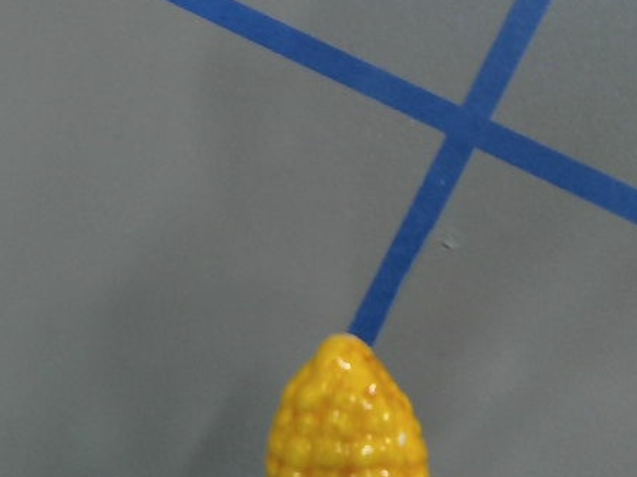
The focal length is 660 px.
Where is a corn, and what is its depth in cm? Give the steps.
Location: (346, 446)
Edge pixels: (274, 422), (417, 422)
Span in pixels = 417 - 274 = 143 px
Actual span ≈ 3.3 cm
Depth = focal length × actual span / span in pixels = 660 × 3.3 / 143 = 15.2 cm
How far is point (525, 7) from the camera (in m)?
0.212
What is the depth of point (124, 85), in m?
0.236
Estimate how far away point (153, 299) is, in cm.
24.2
